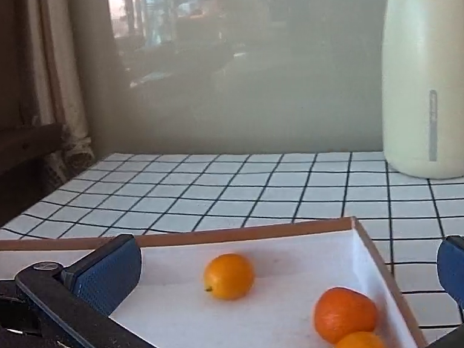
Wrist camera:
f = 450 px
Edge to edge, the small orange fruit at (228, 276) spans 0.036 m.
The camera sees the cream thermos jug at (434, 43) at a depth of 0.465 m.
